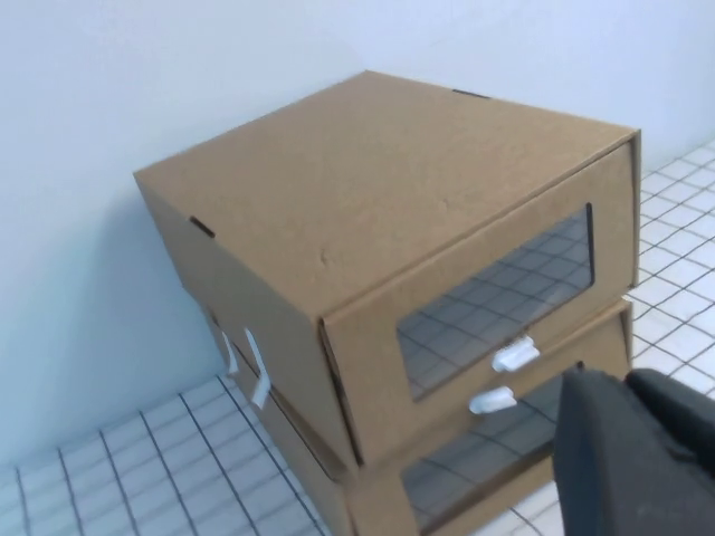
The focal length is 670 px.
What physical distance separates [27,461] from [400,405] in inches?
19.10

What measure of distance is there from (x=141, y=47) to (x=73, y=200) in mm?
152

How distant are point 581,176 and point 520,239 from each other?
62 mm

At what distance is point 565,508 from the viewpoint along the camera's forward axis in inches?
4.32

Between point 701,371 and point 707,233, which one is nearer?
point 701,371

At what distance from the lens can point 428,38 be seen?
0.73 meters

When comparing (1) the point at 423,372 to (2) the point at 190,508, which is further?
(2) the point at 190,508

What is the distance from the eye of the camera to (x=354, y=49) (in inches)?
27.31

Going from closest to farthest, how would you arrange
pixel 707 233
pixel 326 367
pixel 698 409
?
pixel 698 409, pixel 326 367, pixel 707 233

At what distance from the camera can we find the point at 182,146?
652 millimetres

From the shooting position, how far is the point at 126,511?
639 mm

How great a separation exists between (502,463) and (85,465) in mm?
424

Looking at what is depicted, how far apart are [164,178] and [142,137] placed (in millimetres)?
66

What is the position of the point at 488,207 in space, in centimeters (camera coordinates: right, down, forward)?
(8.9, -4.5, 43.4)

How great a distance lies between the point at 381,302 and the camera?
1.288 feet

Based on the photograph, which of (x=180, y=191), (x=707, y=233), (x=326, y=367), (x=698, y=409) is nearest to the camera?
(x=698, y=409)

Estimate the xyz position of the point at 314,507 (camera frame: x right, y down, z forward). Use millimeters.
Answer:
(-31, 203, 596)

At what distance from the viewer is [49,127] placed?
1.936 feet

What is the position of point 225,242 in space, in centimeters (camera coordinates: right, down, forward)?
(-8.7, -2.4, 47.0)

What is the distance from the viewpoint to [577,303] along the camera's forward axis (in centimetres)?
51.1

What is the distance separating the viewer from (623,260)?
519mm

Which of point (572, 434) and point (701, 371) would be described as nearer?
point (572, 434)

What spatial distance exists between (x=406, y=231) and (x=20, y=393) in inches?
18.41
